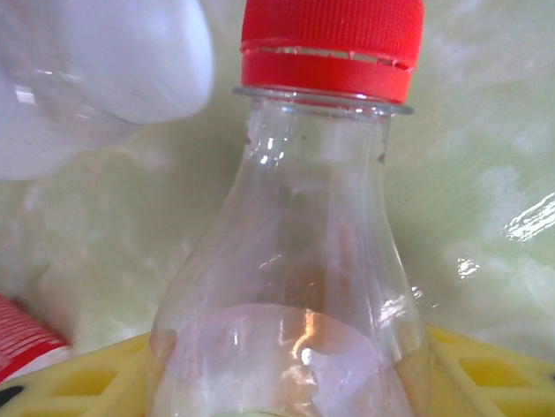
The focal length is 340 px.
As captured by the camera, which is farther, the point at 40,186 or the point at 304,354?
the point at 40,186

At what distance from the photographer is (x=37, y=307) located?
0.182 m

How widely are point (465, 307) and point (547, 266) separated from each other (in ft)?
0.092

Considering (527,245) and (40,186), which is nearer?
(527,245)

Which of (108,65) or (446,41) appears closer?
(108,65)

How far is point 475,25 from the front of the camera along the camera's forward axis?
3.86 inches

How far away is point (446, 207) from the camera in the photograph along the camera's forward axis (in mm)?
112

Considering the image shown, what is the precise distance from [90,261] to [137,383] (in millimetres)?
116

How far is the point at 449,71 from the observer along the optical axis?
0.337ft

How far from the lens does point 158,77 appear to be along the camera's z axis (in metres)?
0.087

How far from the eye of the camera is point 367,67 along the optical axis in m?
0.066

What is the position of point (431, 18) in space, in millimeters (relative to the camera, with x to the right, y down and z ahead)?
(46, -56, 101)

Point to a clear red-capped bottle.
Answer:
[300,261]

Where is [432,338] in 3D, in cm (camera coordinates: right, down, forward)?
(3.6, 3.0, 7.9)

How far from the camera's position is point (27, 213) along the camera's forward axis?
0.168m

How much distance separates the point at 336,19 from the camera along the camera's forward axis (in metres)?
0.062

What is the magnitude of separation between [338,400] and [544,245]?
3.39 inches
